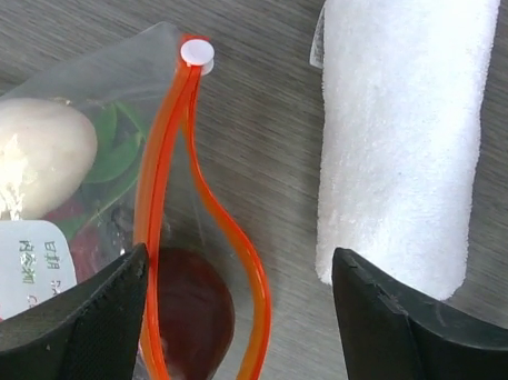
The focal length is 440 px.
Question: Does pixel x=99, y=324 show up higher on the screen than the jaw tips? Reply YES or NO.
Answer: NO

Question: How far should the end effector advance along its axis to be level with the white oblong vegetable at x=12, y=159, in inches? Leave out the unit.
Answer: 2.0

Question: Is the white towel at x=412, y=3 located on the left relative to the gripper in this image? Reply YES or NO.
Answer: NO

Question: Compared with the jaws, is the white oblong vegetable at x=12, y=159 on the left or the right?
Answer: left

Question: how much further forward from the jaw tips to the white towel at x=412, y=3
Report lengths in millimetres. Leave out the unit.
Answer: 110

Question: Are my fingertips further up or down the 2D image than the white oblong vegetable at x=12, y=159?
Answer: down

